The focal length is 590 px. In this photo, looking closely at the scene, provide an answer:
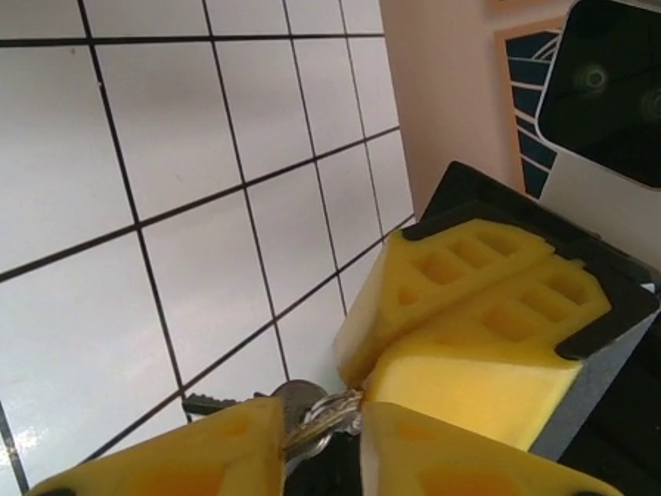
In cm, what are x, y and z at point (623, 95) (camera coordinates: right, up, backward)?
(7.4, 3.8, -14.6)

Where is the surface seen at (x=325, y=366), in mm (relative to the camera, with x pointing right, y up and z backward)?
(-4, -97, -484)

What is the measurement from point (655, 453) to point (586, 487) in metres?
0.107

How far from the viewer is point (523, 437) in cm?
11.5

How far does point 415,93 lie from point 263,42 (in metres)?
0.296

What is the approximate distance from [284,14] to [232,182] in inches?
6.17

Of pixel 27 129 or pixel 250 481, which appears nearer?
pixel 250 481

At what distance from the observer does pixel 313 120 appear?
1.588ft

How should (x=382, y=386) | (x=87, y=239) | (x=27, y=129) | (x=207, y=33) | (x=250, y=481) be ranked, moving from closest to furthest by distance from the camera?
(x=250, y=481) → (x=382, y=386) → (x=27, y=129) → (x=87, y=239) → (x=207, y=33)

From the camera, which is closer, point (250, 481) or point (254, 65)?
point (250, 481)

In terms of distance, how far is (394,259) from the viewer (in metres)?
0.130

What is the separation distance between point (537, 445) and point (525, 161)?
22.82 inches

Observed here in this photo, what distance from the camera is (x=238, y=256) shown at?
39.2 cm

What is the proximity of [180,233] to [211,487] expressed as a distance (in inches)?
11.30

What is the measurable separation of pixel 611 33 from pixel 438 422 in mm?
111

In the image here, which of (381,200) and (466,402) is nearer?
(466,402)

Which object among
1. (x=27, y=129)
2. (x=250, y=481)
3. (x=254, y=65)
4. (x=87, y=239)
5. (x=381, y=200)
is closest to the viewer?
(x=250, y=481)

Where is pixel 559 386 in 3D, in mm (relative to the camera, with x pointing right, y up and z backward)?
(43, -26, -111)

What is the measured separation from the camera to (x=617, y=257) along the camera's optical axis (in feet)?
0.493

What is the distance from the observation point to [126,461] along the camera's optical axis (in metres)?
0.071

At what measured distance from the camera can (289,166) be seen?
45.0cm

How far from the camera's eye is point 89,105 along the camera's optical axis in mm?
292

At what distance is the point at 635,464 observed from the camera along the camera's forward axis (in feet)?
0.513
